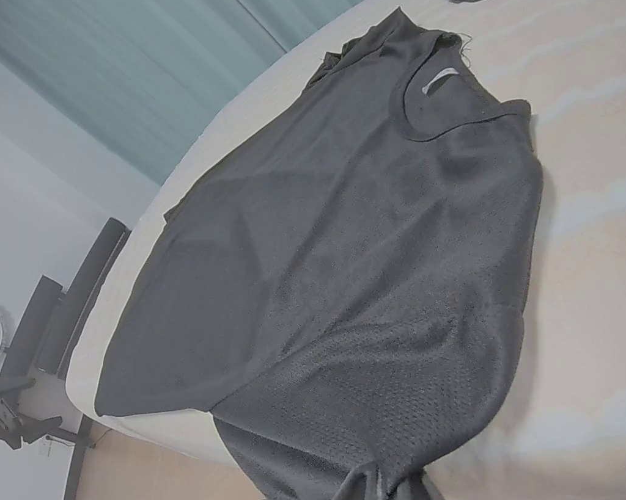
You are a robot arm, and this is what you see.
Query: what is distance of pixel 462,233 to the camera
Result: approx. 4.7 inches
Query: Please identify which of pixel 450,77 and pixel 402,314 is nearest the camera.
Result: pixel 402,314
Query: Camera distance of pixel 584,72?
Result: approx. 5.3 inches
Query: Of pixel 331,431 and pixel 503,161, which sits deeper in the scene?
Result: pixel 503,161
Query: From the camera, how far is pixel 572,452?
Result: approx. 2.6 inches
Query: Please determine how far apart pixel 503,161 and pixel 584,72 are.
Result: approx. 3.9 inches
